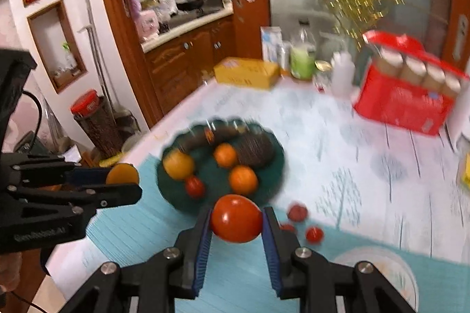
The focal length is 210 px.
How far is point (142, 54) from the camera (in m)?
1.026
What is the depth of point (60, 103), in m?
1.019
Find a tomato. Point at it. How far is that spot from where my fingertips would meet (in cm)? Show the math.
Where the fingertips would meet: at (238, 216), depth ≈ 12.9 cm
Tomato: at (235, 223), depth ≈ 10.4 cm
Ahead = object depth - fingertip depth = 10.4 - 12.9 = -2.5 cm
Right of the fingertips ≈ -0.1 cm
Down from the fingertips ≈ -0.3 cm
Distance = √(ahead² + right² + down²) = √((-2.5)² + (-0.1)² + (-0.3)²) = 2.5 cm
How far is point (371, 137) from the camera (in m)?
0.419
